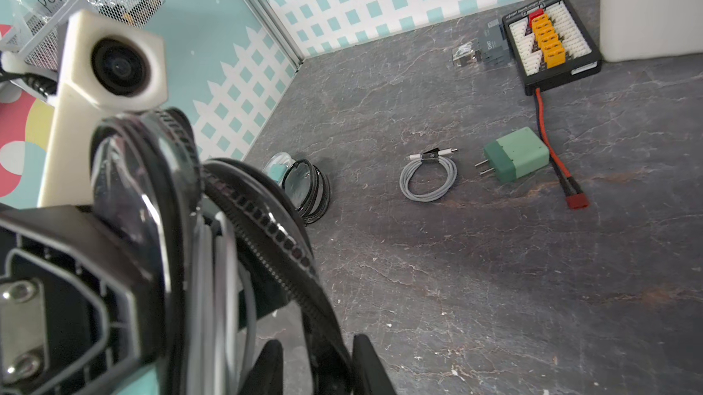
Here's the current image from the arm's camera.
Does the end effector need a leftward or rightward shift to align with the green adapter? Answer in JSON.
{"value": "right"}

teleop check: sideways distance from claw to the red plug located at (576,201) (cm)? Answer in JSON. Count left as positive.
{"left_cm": -24.1}

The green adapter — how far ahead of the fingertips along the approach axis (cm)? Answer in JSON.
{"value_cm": 21.8}

